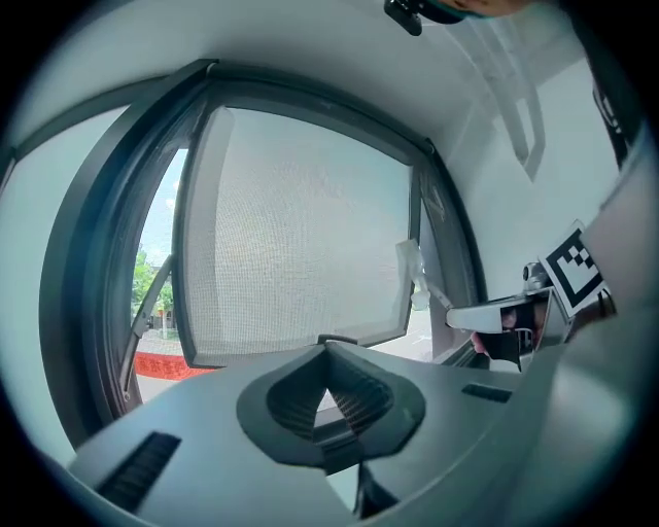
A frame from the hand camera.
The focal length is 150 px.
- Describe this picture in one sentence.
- A fisheye view over a grey gripper shows a dark-framed window tilted open, with pale mesh across its pane and a bit of greenery and an orange-red barrier visible outside.
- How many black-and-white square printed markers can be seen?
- Just one
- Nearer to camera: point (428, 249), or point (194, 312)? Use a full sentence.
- Between point (428, 249) and point (194, 312), the one closer to the camera is point (194, 312).
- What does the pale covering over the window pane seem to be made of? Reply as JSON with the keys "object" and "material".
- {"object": "window covering", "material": "mesh"}
